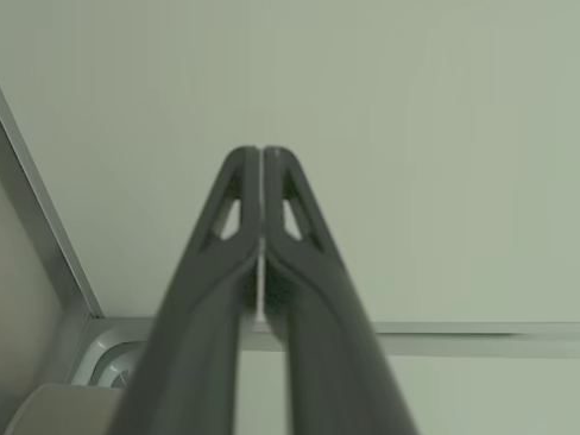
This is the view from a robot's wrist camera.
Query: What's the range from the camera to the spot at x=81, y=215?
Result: about 31.9 inches
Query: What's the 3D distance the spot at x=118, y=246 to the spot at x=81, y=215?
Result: about 2.9 inches
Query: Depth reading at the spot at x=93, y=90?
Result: about 26.0 inches
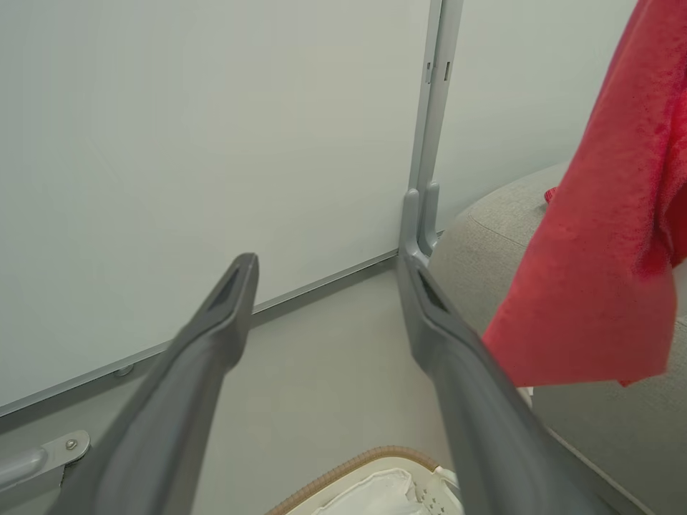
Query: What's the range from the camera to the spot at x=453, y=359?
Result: about 3.0 inches
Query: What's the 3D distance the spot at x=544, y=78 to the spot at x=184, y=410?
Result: about 43.6 inches
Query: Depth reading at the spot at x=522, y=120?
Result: about 36.7 inches
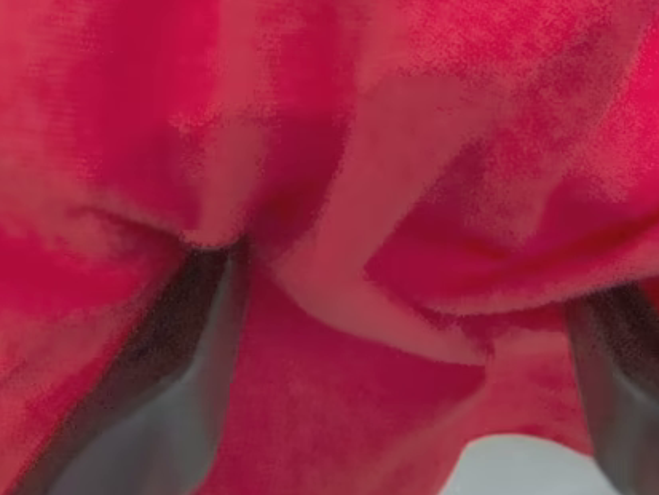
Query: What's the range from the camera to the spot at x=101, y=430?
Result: about 3.0 inches
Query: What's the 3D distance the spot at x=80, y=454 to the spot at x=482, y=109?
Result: about 1.9 inches
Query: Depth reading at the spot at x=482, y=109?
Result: about 2.7 inches
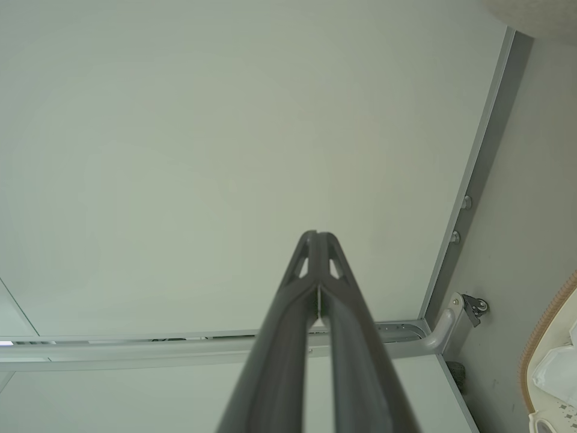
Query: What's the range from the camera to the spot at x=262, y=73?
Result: about 21.8 inches
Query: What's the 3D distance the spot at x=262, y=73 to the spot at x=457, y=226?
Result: about 26.3 inches
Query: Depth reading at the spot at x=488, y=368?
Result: about 27.0 inches
